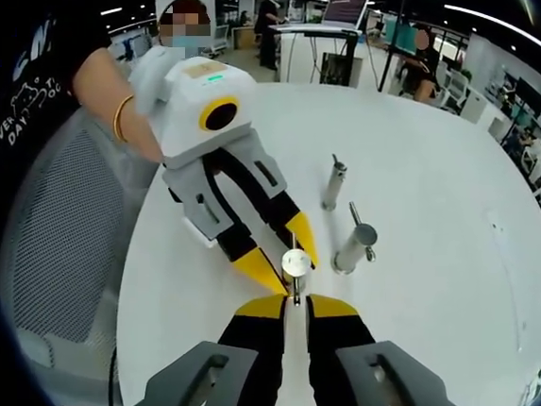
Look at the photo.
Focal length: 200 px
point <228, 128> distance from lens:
5.2 inches
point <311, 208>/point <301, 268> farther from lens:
point <311, 208>
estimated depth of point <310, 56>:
58.3 inches
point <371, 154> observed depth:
11.3 inches
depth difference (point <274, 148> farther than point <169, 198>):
2.0 inches
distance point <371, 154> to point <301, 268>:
9.9 inches
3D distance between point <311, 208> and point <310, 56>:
74.4 inches
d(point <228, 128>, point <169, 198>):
6.3 inches
